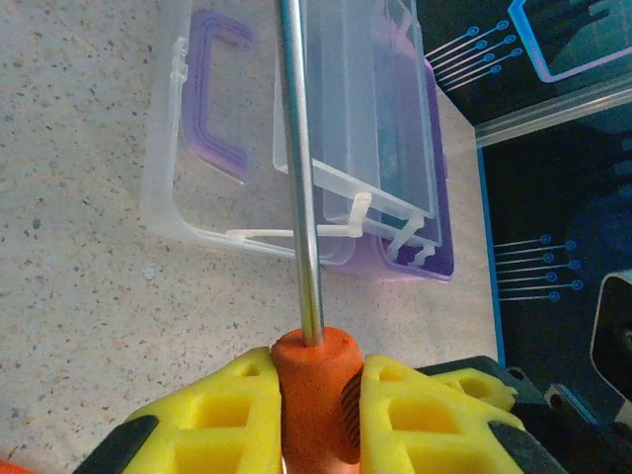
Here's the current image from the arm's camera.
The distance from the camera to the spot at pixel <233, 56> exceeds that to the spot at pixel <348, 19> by 0.092 m.
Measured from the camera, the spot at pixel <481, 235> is 0.723 m away.
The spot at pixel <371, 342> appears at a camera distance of 0.397 m.
